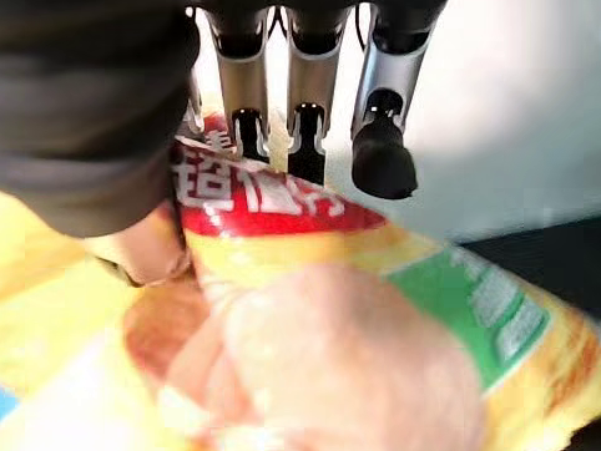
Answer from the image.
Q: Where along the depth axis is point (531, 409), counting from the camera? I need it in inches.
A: 4.3 in or so.
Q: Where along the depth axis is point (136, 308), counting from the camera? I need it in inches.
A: 3.5 in or so.
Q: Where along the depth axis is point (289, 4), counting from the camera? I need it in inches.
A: 2.9 in or so.
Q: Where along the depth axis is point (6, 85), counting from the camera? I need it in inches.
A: 1.6 in or so.
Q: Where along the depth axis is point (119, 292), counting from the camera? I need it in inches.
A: 3.6 in or so.
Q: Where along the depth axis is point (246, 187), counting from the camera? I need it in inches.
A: 3.7 in or so.
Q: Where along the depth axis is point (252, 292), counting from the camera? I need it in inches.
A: Close to 3.7 in.
